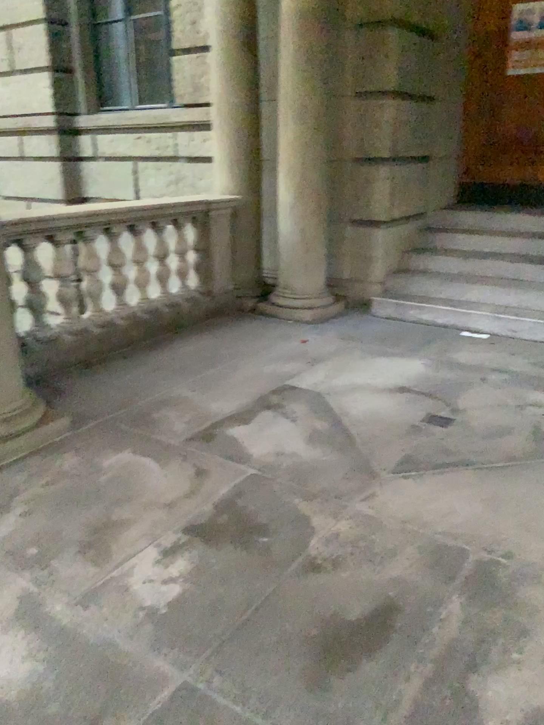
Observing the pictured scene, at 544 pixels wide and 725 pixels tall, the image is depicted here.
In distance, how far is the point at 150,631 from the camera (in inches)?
71.3

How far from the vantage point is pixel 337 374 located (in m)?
3.89

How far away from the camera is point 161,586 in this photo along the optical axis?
78.7 inches

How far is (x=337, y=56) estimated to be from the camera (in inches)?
186

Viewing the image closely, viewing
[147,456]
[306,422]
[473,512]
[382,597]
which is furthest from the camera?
[306,422]

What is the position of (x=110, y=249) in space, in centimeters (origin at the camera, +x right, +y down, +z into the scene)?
(-115, -75, 430)

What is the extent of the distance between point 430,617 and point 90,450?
69.4 inches

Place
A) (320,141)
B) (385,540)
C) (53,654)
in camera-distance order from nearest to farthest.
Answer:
(53,654)
(385,540)
(320,141)

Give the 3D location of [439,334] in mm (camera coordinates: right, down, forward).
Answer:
(1297, -157, 4633)

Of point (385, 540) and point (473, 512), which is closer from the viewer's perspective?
point (385, 540)

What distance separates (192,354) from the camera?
4.25 metres

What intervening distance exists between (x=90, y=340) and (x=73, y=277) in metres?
0.44

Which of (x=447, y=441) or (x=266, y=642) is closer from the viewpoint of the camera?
(x=266, y=642)

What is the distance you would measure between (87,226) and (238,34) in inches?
82.1

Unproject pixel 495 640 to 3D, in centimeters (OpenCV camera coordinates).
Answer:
(66, 84, 177)

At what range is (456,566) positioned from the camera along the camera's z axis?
2090mm

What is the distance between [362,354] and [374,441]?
1321 millimetres

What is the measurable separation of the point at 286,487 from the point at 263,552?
1.52 ft

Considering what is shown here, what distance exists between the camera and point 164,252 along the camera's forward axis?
4.76 metres

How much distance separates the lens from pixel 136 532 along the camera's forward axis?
229 centimetres

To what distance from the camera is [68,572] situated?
2.08 m

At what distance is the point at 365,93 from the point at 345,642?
4.45 metres

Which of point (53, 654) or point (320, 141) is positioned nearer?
point (53, 654)
